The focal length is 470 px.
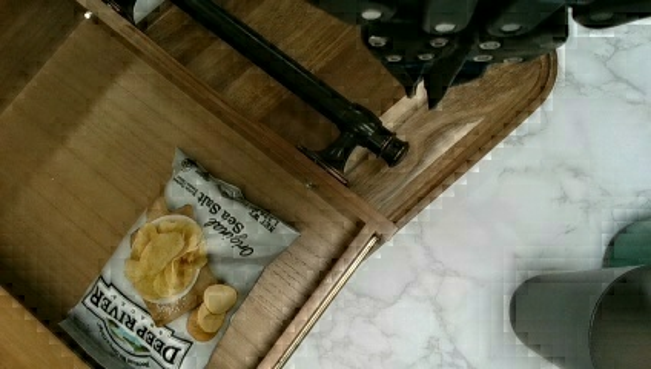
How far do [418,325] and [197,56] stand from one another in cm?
32.8

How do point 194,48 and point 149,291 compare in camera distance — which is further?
point 194,48

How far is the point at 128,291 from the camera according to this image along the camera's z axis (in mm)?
372

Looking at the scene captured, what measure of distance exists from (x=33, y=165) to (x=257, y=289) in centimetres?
23.9

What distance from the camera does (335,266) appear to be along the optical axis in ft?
1.09

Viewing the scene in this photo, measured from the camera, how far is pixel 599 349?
10.59 inches

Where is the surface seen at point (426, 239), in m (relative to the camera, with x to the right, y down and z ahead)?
(0.086, 0.055, 0.438)

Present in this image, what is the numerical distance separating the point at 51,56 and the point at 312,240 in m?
0.31

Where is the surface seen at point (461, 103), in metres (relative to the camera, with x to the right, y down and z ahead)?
(0.119, -0.070, 0.438)

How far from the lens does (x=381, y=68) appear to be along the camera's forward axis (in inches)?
17.71

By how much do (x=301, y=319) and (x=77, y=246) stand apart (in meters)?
0.23

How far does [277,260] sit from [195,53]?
21.8 centimetres

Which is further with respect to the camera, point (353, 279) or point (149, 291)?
point (353, 279)

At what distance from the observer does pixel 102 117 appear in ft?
1.44

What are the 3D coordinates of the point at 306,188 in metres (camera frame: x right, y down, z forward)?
(-0.023, 0.008, 0.413)

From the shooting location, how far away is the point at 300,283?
40.4 cm

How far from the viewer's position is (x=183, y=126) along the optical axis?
0.43 meters

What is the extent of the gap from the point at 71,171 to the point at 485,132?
38.0 centimetres

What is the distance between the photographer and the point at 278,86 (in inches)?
17.80

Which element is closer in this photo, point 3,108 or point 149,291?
point 149,291

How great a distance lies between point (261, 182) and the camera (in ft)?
1.36
